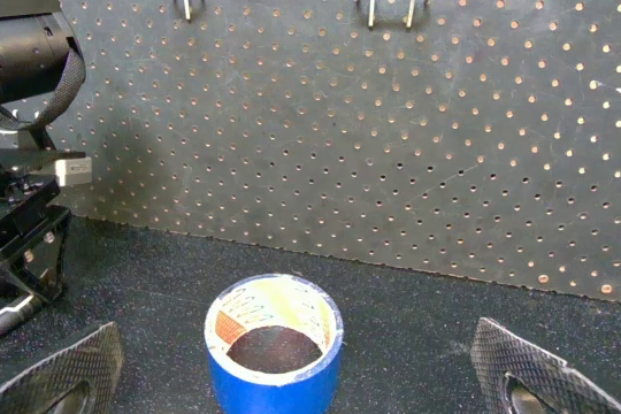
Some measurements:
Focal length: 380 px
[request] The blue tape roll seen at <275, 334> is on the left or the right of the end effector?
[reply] left
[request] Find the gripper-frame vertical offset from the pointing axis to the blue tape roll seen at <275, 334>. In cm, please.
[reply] down 15.1 centimetres
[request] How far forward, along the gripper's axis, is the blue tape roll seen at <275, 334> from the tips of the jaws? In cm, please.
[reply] 14.0 centimetres
